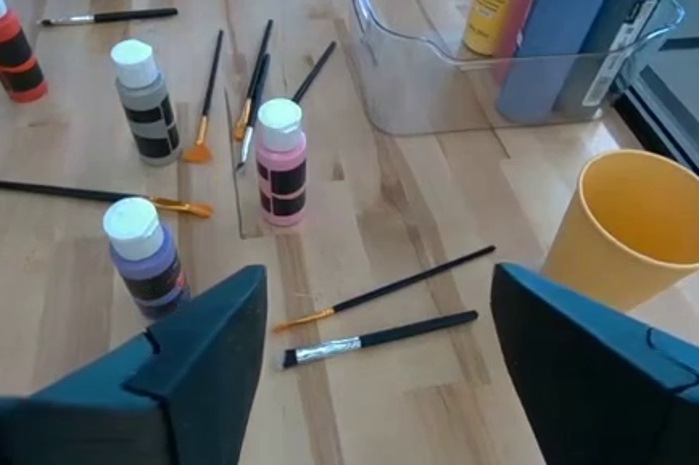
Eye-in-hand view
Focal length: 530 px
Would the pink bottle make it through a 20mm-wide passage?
Nope.
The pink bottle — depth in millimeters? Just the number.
332
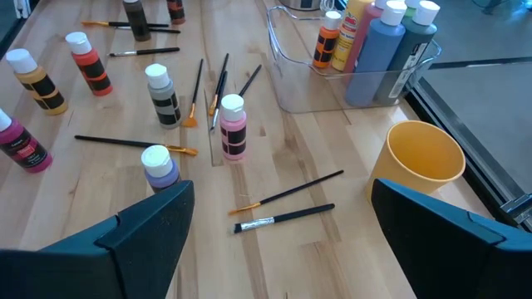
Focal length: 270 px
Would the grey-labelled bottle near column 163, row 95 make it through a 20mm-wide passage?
Nope.
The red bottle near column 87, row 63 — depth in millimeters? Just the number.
405
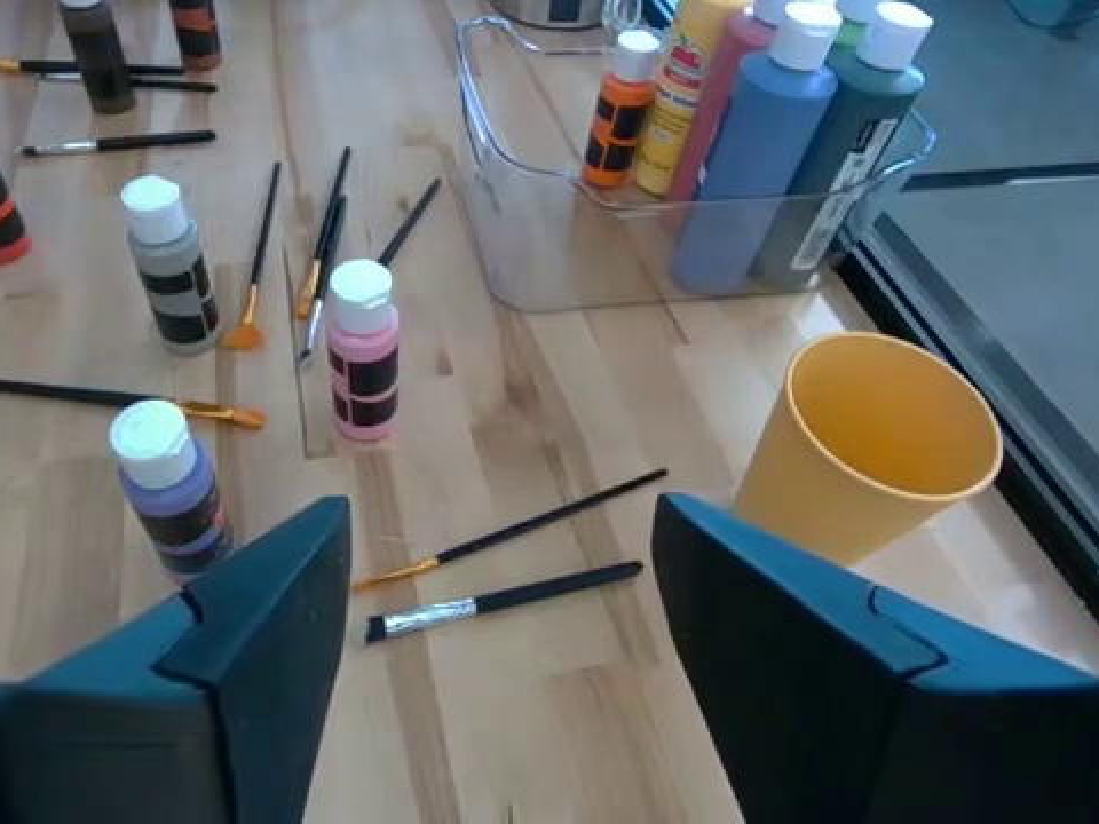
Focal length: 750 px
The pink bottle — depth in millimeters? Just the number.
332
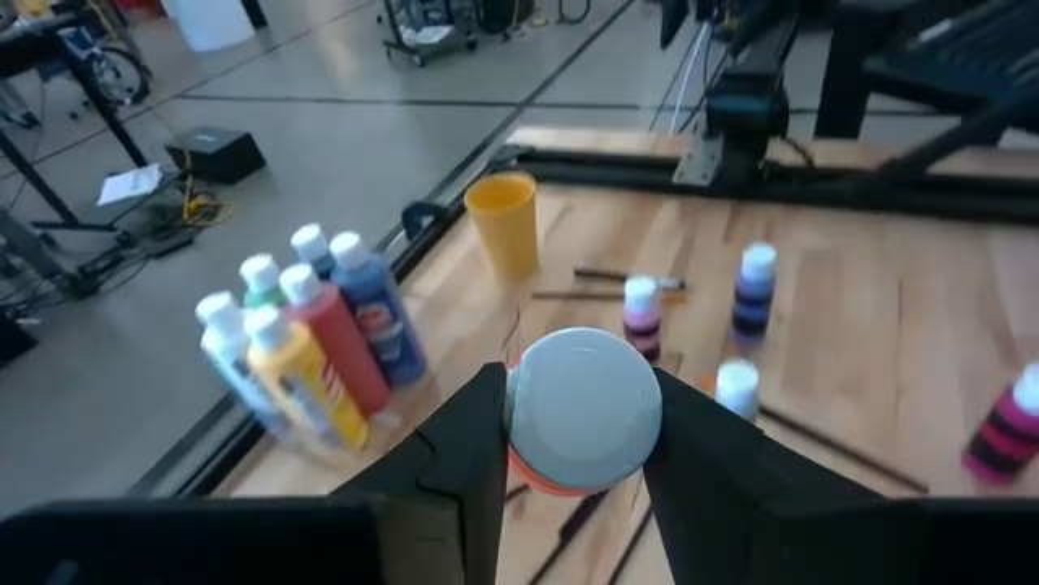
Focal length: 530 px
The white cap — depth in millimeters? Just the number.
88
